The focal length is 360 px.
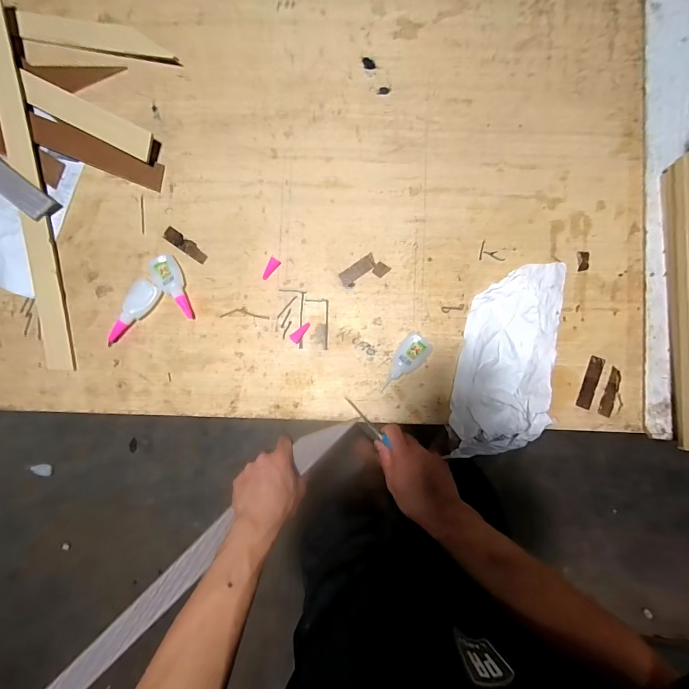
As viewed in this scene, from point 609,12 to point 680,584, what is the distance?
1.735m

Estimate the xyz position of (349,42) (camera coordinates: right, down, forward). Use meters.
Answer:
(0.008, -0.454, 0.542)

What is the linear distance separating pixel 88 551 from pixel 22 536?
0.327 metres

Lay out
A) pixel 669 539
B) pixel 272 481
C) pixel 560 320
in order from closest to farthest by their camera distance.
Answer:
pixel 272 481, pixel 560 320, pixel 669 539

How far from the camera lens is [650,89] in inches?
20.81

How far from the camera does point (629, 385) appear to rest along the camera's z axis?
52.0 cm

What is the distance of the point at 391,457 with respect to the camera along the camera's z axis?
50.1 centimetres

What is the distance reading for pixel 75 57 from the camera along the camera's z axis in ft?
1.789

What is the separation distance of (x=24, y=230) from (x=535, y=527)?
1620mm

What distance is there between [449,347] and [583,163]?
332 mm

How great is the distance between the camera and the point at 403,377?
0.521m

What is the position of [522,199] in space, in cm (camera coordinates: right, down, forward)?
(26.2, -21.4, 53.0)

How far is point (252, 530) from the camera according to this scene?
41.0 centimetres

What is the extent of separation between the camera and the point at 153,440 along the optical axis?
1.388 metres

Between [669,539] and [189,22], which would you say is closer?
[189,22]

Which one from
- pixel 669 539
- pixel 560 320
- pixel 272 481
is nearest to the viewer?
pixel 272 481

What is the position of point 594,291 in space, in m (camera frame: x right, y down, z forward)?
(0.363, -0.078, 0.524)

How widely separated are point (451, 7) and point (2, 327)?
82.3cm

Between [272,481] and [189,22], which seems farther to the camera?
[189,22]

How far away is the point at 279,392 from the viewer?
0.529m

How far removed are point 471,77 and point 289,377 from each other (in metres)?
0.518

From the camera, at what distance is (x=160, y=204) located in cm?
54.4

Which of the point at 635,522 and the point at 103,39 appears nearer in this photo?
the point at 103,39
